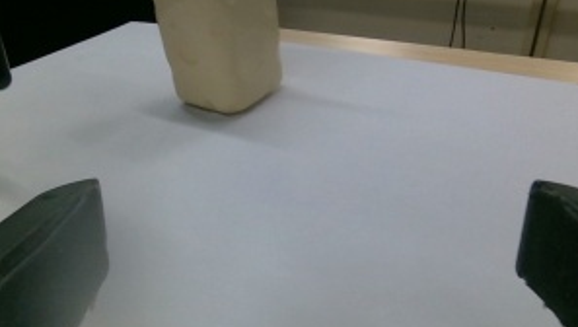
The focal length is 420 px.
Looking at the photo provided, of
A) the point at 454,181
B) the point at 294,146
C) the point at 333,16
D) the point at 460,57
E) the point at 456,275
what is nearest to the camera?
the point at 456,275

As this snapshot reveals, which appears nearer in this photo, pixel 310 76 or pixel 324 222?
pixel 324 222

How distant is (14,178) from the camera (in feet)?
1.02

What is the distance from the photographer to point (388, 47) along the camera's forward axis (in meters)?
0.52

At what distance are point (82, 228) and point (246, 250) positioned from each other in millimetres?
161

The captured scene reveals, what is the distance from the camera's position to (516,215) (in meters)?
0.24

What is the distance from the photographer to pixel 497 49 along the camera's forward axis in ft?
4.61

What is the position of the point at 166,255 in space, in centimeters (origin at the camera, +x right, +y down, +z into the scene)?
(-6.8, 5.2, 23.3)

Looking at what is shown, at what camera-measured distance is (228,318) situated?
19.7 centimetres

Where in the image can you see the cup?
(218, 34)

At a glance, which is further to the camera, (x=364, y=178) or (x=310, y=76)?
(x=310, y=76)

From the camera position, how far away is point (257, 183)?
281mm

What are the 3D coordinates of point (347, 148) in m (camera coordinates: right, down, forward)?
(0.041, -0.010, 0.305)

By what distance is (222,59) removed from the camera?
1.073 ft

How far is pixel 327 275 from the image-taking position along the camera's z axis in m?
0.21

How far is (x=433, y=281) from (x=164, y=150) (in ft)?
0.71

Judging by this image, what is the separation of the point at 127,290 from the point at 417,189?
0.18m

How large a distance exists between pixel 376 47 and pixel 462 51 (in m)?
0.10
